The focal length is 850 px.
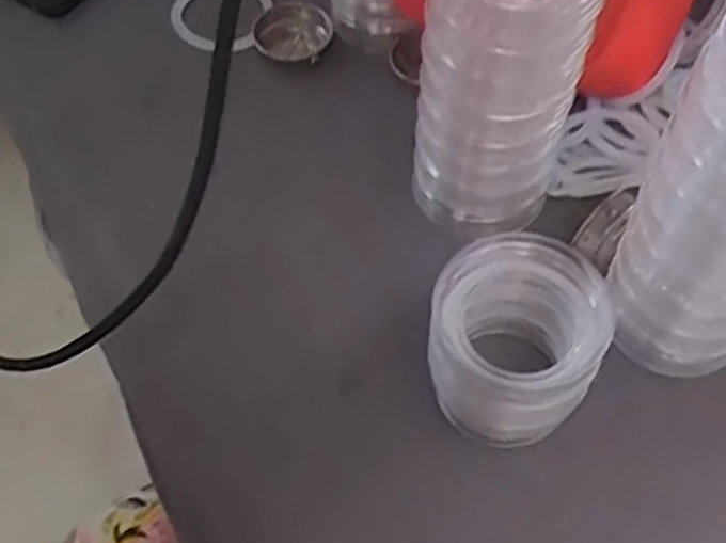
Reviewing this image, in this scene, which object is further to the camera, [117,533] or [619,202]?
[117,533]

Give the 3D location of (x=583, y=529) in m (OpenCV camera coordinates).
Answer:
(0.091, 0.107, 0.346)

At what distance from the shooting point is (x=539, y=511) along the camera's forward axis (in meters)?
0.35

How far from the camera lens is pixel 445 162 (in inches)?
16.47

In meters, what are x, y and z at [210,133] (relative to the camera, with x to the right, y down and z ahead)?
(-0.050, -0.045, 0.281)

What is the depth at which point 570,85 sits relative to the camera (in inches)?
13.86

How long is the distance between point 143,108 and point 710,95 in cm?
33.8

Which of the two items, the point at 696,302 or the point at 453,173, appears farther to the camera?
the point at 453,173

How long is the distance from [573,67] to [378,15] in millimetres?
181

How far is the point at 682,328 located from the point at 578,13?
0.15 metres

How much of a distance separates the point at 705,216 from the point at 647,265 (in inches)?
1.72

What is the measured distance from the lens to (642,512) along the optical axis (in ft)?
1.14

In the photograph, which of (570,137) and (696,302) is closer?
(696,302)

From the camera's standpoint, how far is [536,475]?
360 millimetres

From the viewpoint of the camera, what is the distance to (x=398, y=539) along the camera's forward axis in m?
0.35

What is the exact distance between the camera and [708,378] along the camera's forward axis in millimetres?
386

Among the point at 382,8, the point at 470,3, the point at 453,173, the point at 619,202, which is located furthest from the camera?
the point at 382,8

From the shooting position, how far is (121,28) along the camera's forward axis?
0.52 meters

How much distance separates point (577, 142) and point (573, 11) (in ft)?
0.49

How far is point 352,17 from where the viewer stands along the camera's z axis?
50.4cm

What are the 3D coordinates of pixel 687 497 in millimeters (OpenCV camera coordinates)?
(136, 95, 351)

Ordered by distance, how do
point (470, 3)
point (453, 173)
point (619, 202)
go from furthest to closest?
point (453, 173) > point (619, 202) > point (470, 3)

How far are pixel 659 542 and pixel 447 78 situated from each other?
21.3 cm
